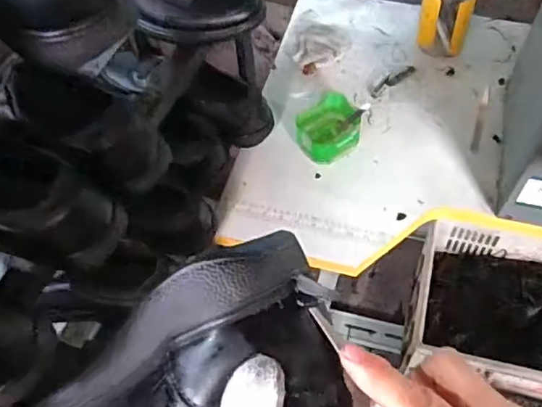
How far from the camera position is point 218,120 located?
2.719 feet

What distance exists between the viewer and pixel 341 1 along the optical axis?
3.503ft

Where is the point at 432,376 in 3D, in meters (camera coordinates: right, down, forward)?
(0.079, 0.083, 0.262)

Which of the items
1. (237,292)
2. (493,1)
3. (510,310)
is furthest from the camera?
(510,310)

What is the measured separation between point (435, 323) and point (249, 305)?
1.155 meters

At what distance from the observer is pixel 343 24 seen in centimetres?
102.2

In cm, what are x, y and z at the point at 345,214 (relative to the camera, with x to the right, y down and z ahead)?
(11.6, 1.6, 83.0)

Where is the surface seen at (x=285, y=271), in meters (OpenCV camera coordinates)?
(0.008, 0.033, 0.273)

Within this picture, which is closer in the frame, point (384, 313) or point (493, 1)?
point (493, 1)

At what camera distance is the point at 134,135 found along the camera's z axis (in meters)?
0.538

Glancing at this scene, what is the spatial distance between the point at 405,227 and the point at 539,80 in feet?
0.917

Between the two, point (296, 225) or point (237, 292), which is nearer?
point (237, 292)

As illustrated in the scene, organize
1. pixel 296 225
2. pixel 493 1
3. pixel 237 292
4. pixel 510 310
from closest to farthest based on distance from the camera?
1. pixel 237 292
2. pixel 296 225
3. pixel 493 1
4. pixel 510 310

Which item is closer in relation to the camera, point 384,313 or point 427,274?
point 427,274

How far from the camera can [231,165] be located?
0.877m

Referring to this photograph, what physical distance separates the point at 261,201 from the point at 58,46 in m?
0.525

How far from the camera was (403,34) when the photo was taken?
101.6 centimetres

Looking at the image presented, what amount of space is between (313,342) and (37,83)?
1.282ft

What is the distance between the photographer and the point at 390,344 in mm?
1495

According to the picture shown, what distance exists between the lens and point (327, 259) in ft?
2.633

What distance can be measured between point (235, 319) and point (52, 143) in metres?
0.331

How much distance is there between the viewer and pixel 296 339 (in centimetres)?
26.5

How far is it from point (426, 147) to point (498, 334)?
2.206ft
